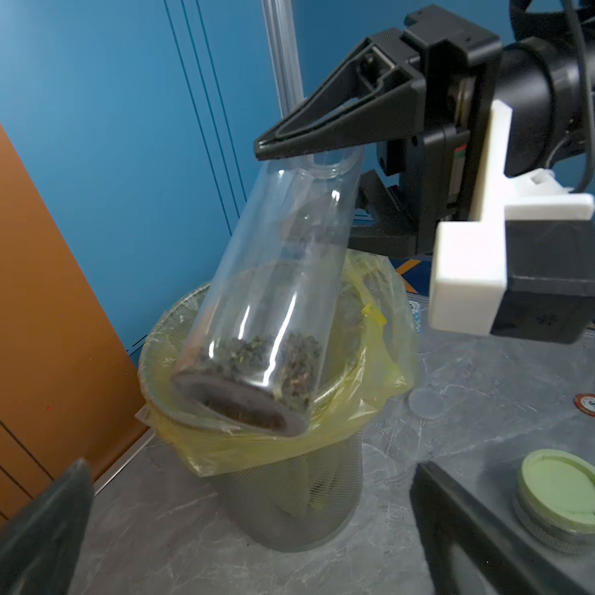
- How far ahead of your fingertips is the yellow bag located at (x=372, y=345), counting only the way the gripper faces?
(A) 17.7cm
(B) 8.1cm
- (A) 17.7cm
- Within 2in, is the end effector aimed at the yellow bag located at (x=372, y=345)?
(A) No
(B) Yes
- (A) No
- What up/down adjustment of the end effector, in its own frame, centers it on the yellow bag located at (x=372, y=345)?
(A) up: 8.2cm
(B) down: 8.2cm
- (B) down: 8.2cm
